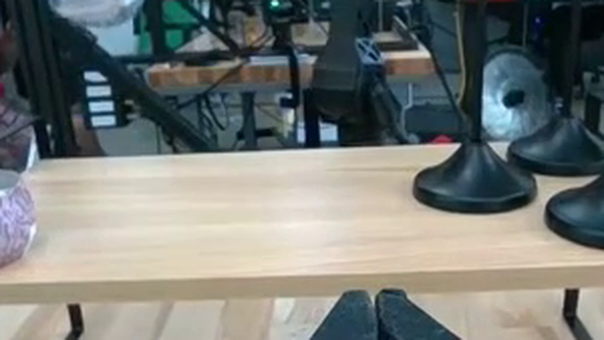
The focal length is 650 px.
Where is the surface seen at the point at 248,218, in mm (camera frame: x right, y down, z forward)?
(-28, 26, 355)

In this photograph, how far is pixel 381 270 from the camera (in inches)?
11.33

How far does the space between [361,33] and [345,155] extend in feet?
1.05

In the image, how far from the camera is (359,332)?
0.09m

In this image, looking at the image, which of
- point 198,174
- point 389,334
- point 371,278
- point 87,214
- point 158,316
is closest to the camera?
point 389,334

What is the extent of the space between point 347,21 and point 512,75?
9.928 feet

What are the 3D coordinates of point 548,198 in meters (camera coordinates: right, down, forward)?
(0.134, 0.015, 0.353)

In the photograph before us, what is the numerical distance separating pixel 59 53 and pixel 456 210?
55.7 centimetres

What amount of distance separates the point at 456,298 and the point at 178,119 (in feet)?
1.30

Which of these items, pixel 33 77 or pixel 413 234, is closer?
pixel 413 234

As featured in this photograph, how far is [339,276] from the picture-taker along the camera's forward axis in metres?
0.29

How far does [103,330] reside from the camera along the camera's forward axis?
0.53 m

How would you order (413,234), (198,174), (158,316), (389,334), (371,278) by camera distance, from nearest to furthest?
(389,334)
(371,278)
(413,234)
(198,174)
(158,316)

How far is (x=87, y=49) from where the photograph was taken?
74.8cm

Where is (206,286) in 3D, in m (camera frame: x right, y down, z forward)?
(-0.042, 0.052, 0.290)

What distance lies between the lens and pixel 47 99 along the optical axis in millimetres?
762

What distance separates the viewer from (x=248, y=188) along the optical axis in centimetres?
40.1

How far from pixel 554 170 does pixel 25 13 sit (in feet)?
1.93

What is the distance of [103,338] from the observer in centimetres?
51.3

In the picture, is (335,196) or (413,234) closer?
(413,234)

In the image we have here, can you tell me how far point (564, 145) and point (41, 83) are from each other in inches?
22.94

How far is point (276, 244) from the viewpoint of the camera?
1.053ft

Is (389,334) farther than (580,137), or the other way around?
(580,137)
